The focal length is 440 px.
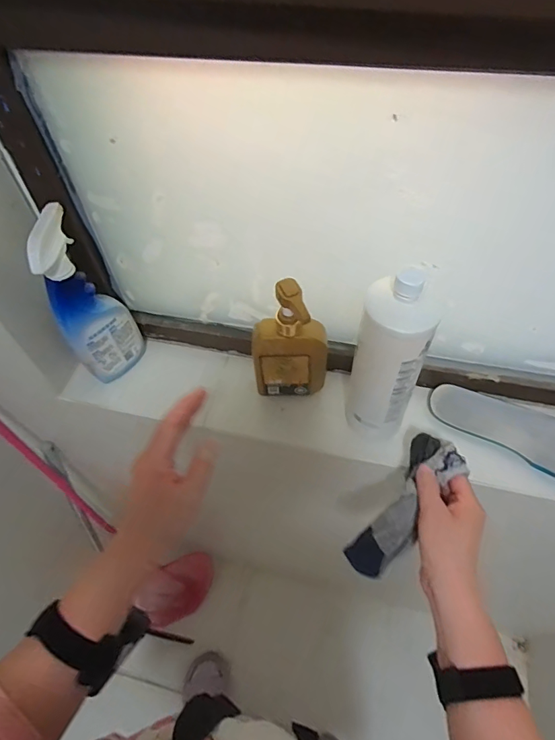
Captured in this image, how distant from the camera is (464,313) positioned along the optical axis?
52.2cm

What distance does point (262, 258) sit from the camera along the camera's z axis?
54.7 centimetres

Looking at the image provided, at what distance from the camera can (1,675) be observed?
35.3cm

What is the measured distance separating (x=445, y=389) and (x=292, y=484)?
34.00 inches

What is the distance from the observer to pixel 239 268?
1.835ft

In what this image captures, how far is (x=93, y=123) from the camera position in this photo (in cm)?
43.2

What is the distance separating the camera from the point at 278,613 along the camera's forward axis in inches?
52.29

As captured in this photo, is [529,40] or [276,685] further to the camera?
[276,685]

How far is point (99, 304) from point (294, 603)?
112.6 centimetres

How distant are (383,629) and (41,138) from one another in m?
1.329

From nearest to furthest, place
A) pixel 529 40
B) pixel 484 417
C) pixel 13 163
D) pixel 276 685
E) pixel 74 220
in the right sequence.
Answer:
pixel 529 40
pixel 13 163
pixel 74 220
pixel 484 417
pixel 276 685

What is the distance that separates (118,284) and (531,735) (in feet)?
2.083

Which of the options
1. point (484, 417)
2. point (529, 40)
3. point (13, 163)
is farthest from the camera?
point (484, 417)

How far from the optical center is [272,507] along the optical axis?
138.5cm

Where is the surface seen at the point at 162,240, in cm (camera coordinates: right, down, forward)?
(-14.6, -16.5, 54.1)

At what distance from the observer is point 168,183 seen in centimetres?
48.2

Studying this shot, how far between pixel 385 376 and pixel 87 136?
40.7 cm

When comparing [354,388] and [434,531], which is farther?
[354,388]

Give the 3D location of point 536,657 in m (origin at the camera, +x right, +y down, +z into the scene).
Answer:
(0.761, 0.838, 1.346)

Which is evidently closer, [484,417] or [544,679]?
[484,417]

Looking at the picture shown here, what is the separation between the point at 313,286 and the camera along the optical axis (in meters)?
0.556

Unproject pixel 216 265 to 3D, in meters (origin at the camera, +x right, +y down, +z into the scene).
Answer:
(-0.078, -0.137, 0.555)

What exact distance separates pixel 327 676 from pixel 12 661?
111.2 centimetres
